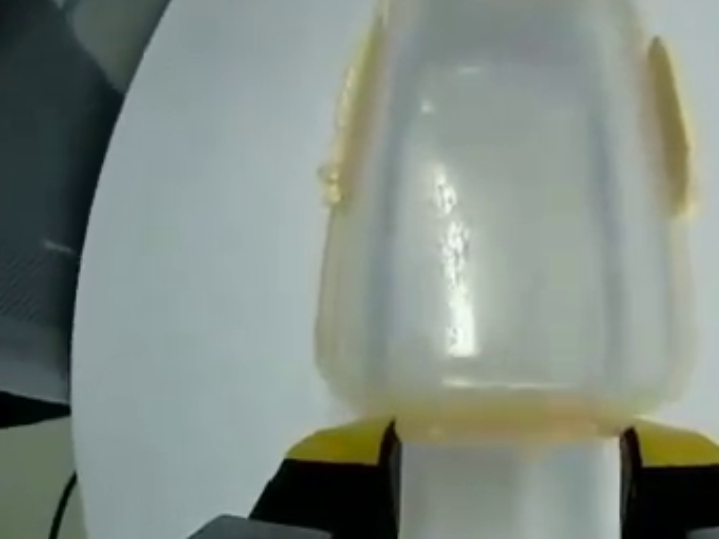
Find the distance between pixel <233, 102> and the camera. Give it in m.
Pixel <233, 102> is at a depth of 0.247 metres.
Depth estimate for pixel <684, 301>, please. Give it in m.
From the lens, pixel <684, 301> is about 0.166 metres away.
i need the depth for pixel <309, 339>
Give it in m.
The distance from the camera to pixel <309, 339> is 0.200 metres.
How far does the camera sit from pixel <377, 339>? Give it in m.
Looking through the camera, pixel <377, 339> is about 0.189 metres away.
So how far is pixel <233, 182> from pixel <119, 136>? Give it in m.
The real-world distance between pixel <233, 182> and pixel <119, 136> is approximately 0.111 metres.
